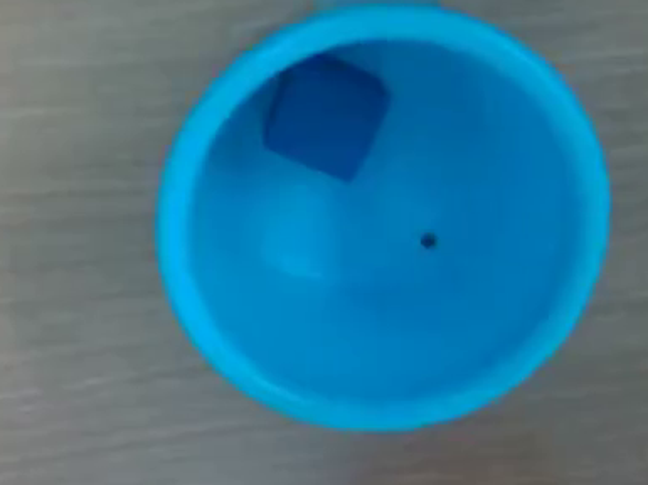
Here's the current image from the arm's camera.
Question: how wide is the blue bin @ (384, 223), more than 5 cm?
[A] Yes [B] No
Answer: [A]

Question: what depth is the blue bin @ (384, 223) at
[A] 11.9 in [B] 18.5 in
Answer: [A]

